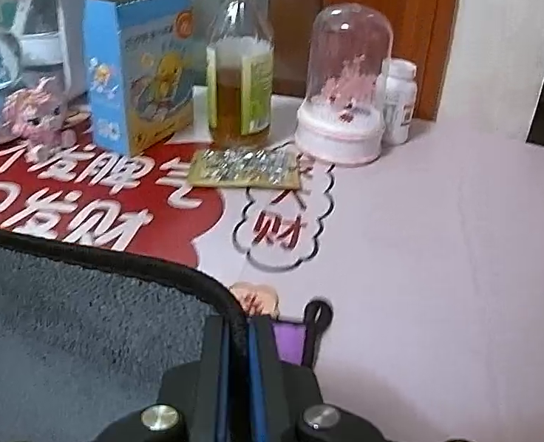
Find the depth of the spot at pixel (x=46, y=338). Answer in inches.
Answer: 6.1
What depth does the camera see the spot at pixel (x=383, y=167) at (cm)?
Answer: 51.4
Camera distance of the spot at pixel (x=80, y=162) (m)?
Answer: 0.482
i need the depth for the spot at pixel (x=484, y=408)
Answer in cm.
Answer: 27.1
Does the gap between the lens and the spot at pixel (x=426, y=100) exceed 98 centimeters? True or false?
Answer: false
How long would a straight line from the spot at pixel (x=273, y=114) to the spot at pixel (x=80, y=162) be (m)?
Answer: 0.268
